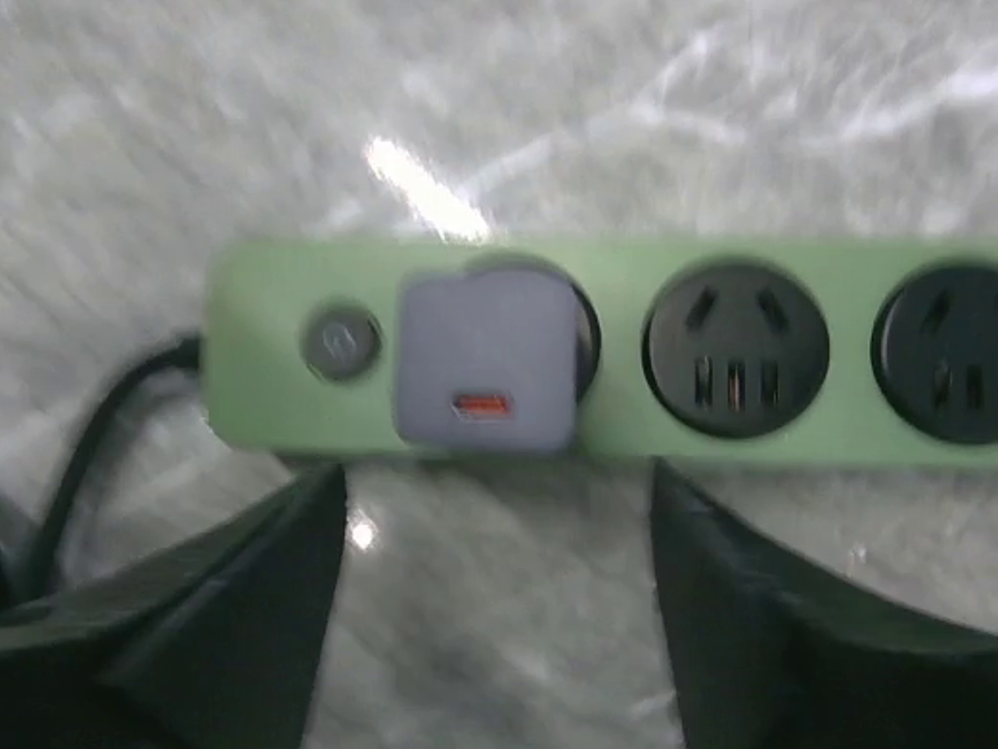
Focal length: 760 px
**Question:** In a 180-degree rotated copy of this photo, is the gripper to the right of the green power strip?
**Answer:** no

**Question:** In the camera view, does sliding the grey charger away from the green power strip mean moving it right or left?
**Answer:** right

